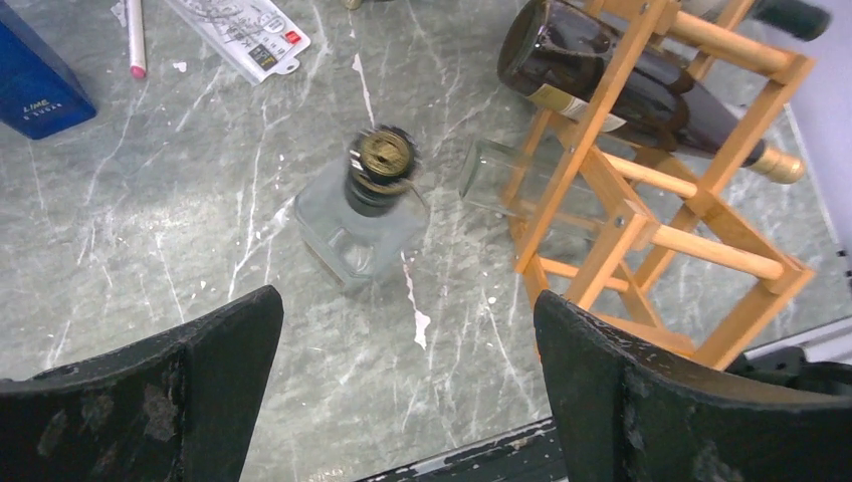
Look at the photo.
### remaining fingertip advance to the wine bottle @ (669,117)? Use centimetres. Answer in JSON.
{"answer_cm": 23.4}

### how much to nudge the hand left or right for the wine bottle @ (669,117)
Use centimetres. Answer in JSON. Use signs: + is left.
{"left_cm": -21.1}

### Checking alignment with the rack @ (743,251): does the arm go left or right? Answer in JSON.
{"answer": "right"}

### What is the distance between the camera and the rack? Use centimetres. Answer in JSON.
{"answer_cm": 26.3}

